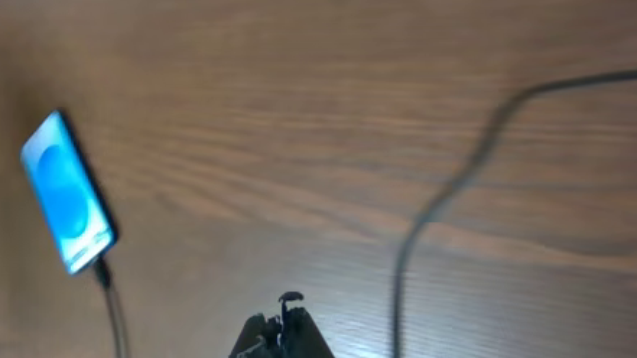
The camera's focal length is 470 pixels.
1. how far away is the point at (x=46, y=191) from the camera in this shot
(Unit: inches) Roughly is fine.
Close to 18in.
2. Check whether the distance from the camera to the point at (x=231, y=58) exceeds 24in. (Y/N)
N
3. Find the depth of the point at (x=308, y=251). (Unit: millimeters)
354mm or so.
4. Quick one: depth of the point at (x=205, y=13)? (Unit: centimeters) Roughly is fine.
Close to 39cm.
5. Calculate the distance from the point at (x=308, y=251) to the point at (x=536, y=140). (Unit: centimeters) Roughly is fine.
Just about 17cm.
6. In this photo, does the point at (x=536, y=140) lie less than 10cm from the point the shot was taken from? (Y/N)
N
